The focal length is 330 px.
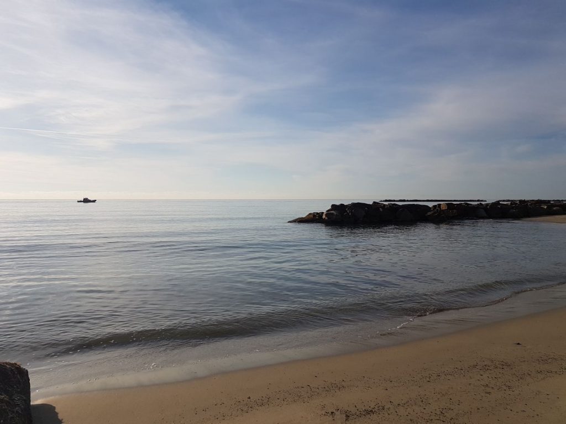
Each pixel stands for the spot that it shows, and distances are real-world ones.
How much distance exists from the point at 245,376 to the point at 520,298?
9123mm

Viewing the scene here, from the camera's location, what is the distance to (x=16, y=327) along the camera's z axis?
8.16 meters

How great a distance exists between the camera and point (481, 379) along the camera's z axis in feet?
16.5

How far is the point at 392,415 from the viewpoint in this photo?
409cm

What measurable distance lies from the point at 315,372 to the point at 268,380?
2.58 ft

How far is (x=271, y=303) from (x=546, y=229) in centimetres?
3612

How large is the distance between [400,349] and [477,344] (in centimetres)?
158

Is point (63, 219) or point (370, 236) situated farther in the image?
point (63, 219)

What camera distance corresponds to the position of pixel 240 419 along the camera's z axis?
4.13 metres

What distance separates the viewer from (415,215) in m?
47.7

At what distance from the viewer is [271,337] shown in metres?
7.40

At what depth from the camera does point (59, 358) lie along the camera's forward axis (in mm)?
6457

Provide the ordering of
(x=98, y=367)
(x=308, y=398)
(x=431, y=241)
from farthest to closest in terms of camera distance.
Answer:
(x=431, y=241)
(x=98, y=367)
(x=308, y=398)

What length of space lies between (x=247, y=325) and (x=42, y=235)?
3141 centimetres

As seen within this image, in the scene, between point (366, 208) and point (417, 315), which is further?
point (366, 208)

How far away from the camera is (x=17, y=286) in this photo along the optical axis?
12445 millimetres

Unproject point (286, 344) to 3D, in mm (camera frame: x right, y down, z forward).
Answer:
(62, 2729, 6875)

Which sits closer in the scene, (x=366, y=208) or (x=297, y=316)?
(x=297, y=316)

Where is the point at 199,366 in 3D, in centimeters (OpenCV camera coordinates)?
(-146, 271, 588)

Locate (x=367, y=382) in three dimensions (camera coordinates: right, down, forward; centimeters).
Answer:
(126, 256, 502)

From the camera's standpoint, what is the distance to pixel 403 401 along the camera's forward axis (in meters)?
4.43

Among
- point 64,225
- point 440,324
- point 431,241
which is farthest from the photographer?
point 64,225

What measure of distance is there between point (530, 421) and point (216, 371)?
4.37 m
